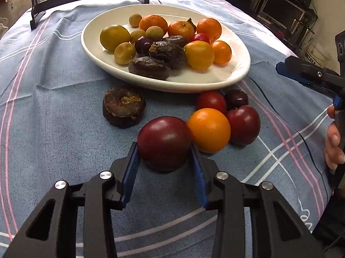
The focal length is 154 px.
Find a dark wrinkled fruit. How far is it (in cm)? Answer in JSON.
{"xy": [123, 107], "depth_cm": 13.1}
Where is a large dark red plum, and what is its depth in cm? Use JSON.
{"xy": [164, 142], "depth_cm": 9.7}
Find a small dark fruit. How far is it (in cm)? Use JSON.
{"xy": [236, 98], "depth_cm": 15.2}
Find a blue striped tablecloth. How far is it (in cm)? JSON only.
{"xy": [41, 144], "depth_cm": 10.8}
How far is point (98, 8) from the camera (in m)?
0.330
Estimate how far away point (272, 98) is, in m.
0.197
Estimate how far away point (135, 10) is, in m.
0.258
